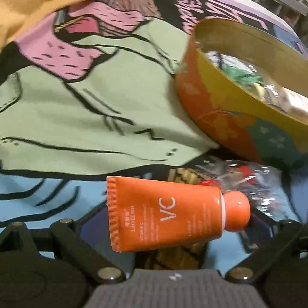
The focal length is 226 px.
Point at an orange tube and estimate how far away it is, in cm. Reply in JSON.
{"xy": [166, 218], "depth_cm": 11.6}
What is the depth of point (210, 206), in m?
0.12
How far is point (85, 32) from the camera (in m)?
0.32
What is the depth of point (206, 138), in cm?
26.5
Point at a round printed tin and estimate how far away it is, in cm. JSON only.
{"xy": [208, 107], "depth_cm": 25.4}
